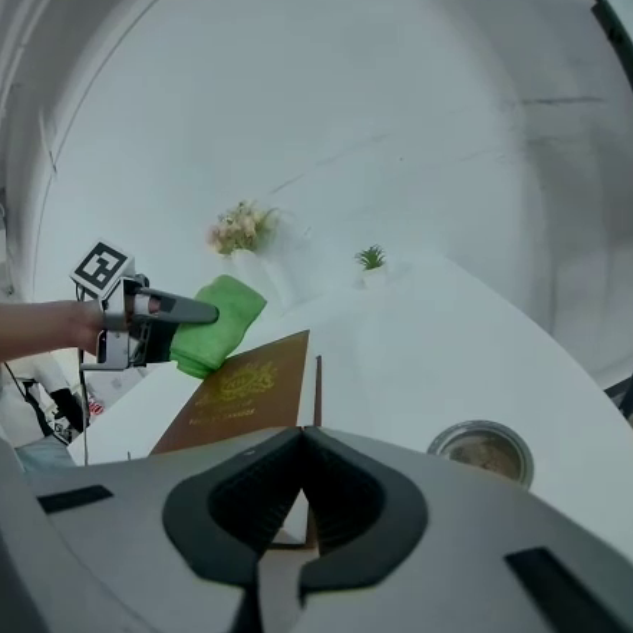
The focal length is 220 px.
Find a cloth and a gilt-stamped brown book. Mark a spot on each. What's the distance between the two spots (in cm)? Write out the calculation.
Cloth: pixel (200, 349), depth ≈ 26.1 cm
Gilt-stamped brown book: pixel (254, 392), depth ≈ 19.3 cm
Gap across the image ≈ 9.4 cm
Depth gap = 26.1 − 19.3 = 6.8 cm
Total distance = √(gap across the image² + depth gap²) = √(9.4² + 6.8²) = 11.6 cm
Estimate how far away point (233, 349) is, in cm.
28.4
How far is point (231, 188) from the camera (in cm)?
54.0
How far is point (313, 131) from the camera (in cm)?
42.3
